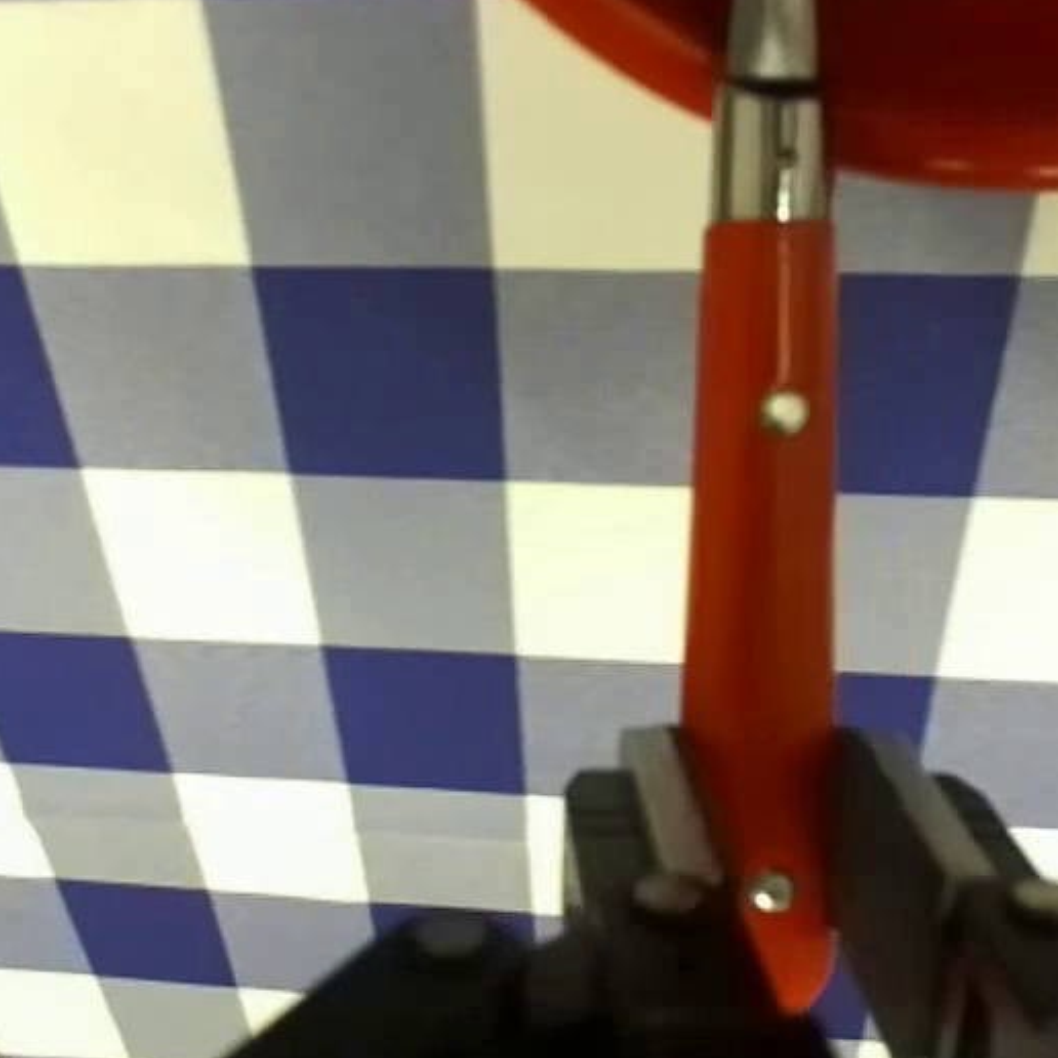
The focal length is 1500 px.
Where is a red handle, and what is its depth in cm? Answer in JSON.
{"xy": [759, 644], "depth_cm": 15.8}
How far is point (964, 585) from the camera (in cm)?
27.3
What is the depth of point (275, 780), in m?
0.343
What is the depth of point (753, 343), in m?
0.156
